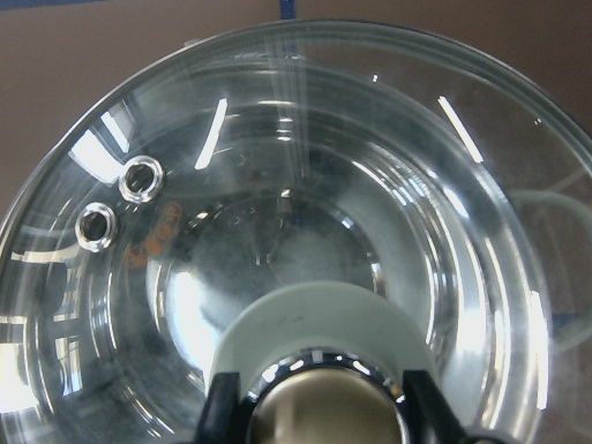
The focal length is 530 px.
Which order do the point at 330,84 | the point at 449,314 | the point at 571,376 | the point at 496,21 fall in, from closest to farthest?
the point at 330,84
the point at 571,376
the point at 449,314
the point at 496,21

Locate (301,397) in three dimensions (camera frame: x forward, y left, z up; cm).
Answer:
(13.5, -0.1, -4.4)

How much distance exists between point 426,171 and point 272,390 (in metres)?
0.134

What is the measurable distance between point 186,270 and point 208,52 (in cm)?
10.4

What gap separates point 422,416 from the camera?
0.439 feet

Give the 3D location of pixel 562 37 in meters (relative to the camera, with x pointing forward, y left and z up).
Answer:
(0.333, -0.167, 0.116)

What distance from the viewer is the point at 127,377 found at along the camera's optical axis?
9.29 inches

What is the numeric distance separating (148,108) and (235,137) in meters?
0.040

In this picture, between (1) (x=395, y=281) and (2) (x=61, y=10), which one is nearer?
(1) (x=395, y=281)

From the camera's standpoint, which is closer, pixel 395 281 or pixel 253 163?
pixel 253 163

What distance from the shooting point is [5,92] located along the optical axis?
346mm

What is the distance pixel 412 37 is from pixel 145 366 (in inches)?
7.05

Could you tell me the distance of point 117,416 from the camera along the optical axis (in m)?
0.228

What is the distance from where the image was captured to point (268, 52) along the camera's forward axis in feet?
0.653

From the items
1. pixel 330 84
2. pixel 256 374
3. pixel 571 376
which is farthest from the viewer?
pixel 571 376

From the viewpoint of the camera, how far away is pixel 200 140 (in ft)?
0.726

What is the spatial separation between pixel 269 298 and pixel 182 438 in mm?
116

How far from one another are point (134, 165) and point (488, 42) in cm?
24.0

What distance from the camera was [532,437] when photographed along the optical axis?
0.238 metres

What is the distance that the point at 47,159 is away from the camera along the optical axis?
191mm

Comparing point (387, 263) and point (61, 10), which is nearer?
point (387, 263)

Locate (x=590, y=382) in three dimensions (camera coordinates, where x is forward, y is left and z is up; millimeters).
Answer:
(227, -122, -67)

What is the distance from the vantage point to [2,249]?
0.194 m
